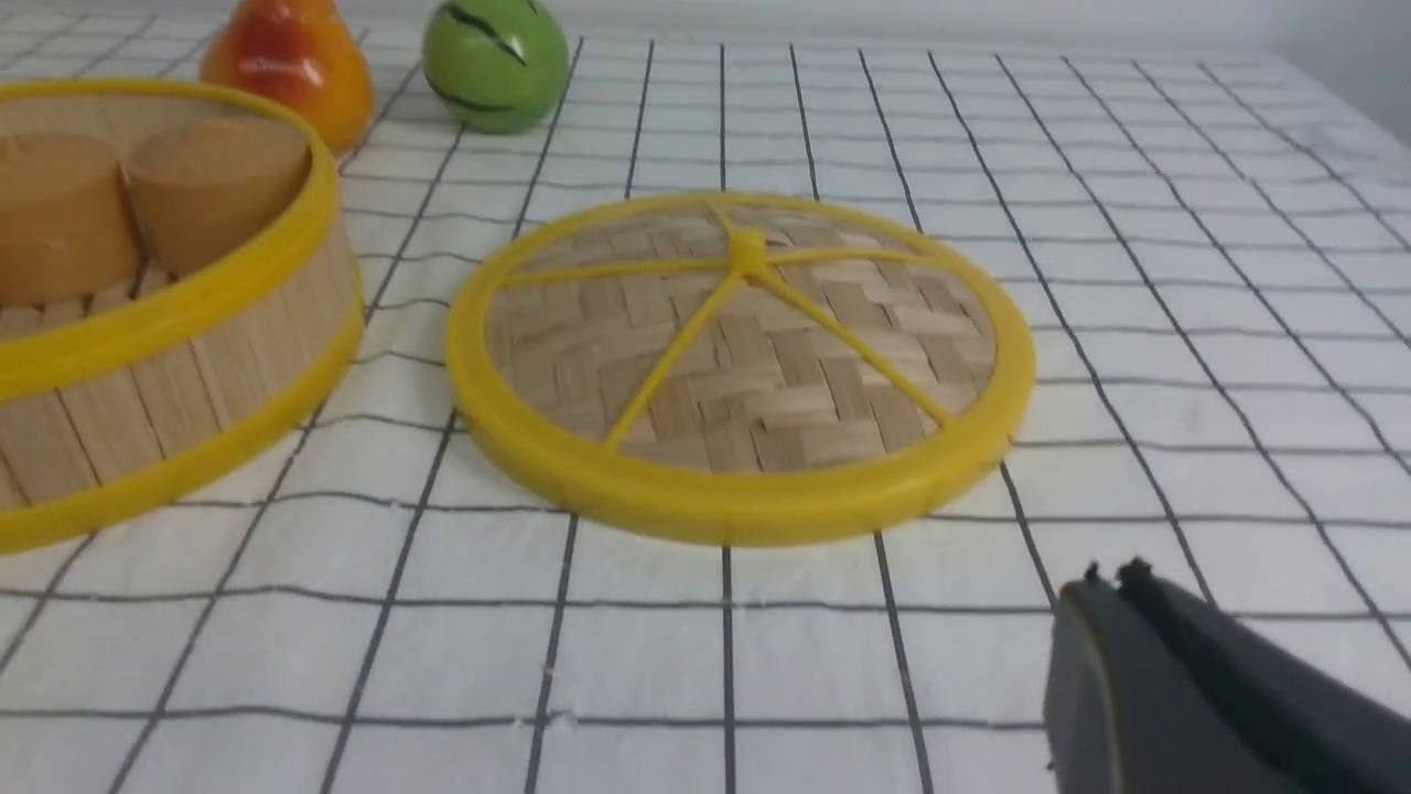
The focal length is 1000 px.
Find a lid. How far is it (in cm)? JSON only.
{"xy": [738, 364], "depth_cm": 34.1}
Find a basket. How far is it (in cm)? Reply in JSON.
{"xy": [164, 374], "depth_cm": 30.0}
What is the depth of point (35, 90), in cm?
41.8
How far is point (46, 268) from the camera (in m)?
0.35
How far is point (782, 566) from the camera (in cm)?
30.4
